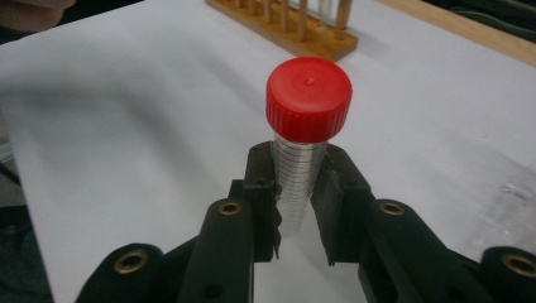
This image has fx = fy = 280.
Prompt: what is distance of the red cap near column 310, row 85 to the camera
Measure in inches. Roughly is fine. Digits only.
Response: 2

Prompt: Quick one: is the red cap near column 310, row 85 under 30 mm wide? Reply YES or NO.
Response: YES

